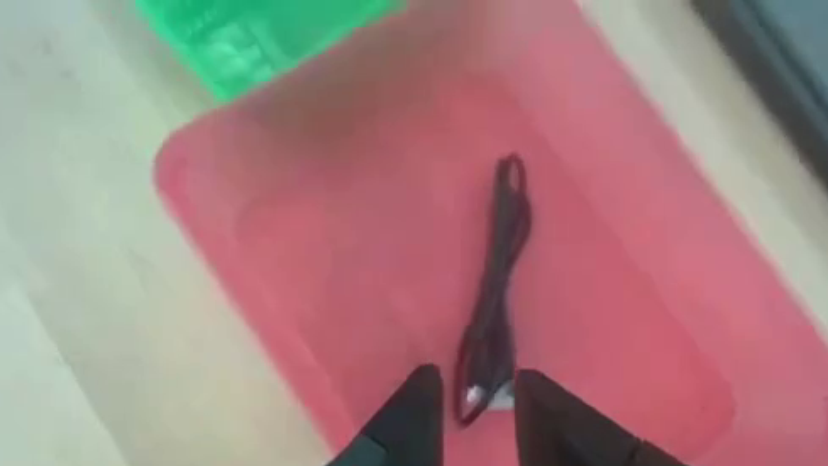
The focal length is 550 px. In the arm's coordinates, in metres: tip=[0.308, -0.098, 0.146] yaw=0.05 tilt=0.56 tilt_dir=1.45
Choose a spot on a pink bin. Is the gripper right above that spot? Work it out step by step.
Pink bin: at (325, 178)
Spot straight below the gripper: (419, 404)
Gap right in the picture ≈ -0.049 m
Gap up in the picture ≈ 0.109 m
Picture right, in the arm's axes = (cos(yaw), sin(yaw)) = (cos(0.05), sin(0.05)) = (0.999, 0.050)
Picture up, in the arm's axes = (-sin(yaw), cos(yaw)) = (-0.050, 0.999)
Move = gap right · picture right + gap up · picture up = -0.049 · (0.999, 0.050) + 0.109 · (-0.050, 0.999) = (-0.054, 0.106) m
Goal = tip + move = (0.308, -0.098) + (-0.054, 0.106) = (0.254, 0.008) m
Length of the move = √((-0.054)² + 0.106²) = 0.119 m
Lined up (within 0.02 m)? 0.119 ≥ 0.02, so no
